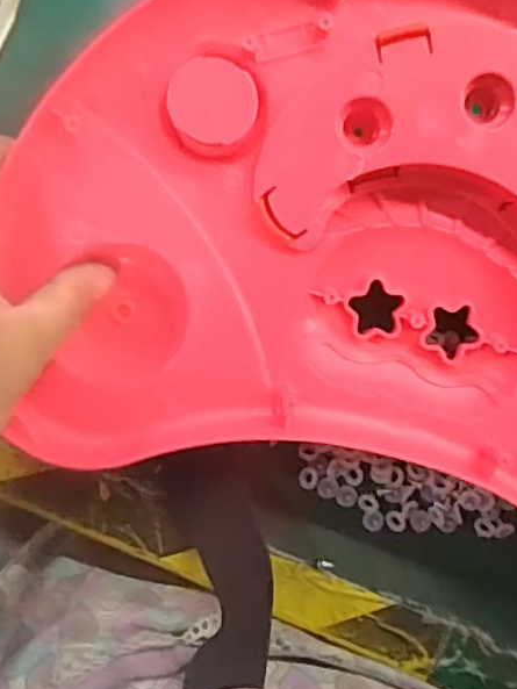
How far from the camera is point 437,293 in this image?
1.009 ft

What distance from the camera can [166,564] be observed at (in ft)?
1.08

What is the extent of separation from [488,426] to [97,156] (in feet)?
0.63

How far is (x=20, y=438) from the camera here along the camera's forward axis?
280 mm

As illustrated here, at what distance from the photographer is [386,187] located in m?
0.31

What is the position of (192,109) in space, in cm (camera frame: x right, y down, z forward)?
(-2.4, -8.6, 26.8)

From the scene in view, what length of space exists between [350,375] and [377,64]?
0.411ft

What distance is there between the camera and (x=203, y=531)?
1.053ft

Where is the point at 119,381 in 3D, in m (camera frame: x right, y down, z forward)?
(-0.054, 0.014, 0.289)

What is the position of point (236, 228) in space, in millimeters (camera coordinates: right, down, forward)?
(-8, -46, 286)

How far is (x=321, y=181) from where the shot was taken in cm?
28.5

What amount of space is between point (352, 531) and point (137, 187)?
17.9 centimetres

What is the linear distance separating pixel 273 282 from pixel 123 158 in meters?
0.07

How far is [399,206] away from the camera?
307 millimetres

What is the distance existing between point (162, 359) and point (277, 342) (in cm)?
4.7

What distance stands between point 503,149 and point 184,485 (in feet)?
0.65

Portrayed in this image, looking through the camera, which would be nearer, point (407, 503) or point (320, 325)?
point (320, 325)

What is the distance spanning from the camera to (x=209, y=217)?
28.6 cm

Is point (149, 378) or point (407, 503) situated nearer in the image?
point (149, 378)

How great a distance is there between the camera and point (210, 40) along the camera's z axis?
0.28m
